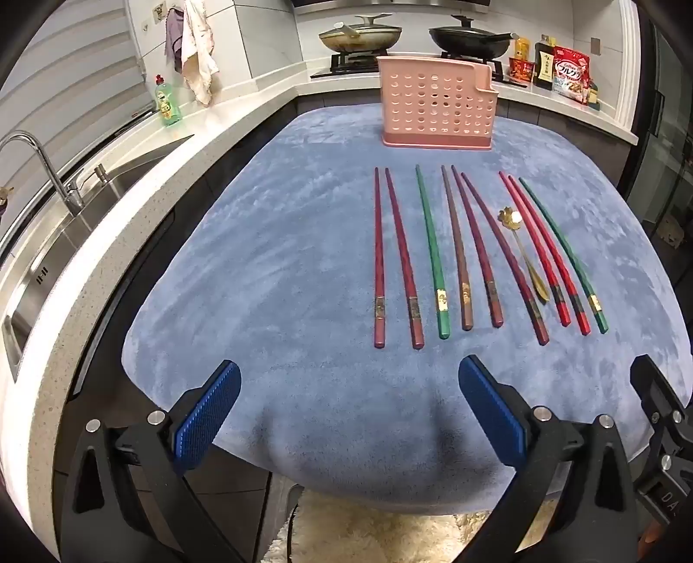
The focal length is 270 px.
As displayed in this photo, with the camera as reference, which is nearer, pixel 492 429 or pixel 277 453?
pixel 492 429

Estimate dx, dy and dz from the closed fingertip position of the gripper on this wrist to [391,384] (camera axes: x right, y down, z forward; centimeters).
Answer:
(2.9, 3.3, 3.3)

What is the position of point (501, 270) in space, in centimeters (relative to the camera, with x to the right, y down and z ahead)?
(13.6, -0.9, 20.8)

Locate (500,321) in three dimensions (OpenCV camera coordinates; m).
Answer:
(0.113, 0.030, 0.174)

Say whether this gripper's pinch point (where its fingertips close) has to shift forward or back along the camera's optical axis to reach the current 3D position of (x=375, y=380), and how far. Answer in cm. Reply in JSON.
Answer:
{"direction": "forward", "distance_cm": 3.6}

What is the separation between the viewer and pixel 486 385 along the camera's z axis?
8.8cm

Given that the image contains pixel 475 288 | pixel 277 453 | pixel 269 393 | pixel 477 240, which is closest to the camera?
pixel 277 453

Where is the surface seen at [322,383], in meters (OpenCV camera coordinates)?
(-0.017, 0.068, 0.168)

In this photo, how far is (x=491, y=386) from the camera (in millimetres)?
85

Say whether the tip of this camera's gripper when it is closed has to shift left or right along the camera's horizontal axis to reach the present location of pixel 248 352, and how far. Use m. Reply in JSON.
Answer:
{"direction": "left", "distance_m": 0.075}

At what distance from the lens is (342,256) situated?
23.7 cm

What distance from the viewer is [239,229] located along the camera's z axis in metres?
0.282

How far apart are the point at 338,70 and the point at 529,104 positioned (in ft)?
2.152

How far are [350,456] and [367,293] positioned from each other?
4.78 inches

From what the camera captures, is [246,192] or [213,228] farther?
[246,192]

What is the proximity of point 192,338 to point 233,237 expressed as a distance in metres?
0.123

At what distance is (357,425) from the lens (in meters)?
0.149

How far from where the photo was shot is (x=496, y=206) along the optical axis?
0.263m

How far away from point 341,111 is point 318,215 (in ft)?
1.382

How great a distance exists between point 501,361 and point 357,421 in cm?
10.8

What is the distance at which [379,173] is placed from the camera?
0.321 metres

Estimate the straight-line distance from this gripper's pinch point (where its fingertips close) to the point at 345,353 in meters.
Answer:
0.052

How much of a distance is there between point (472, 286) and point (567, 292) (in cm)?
10.3

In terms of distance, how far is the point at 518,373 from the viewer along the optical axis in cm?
15.2

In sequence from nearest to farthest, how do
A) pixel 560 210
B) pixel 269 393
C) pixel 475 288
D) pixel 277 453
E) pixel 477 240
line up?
pixel 277 453
pixel 269 393
pixel 475 288
pixel 477 240
pixel 560 210

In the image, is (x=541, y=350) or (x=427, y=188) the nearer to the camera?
(x=541, y=350)

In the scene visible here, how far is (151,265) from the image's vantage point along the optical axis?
0.928ft
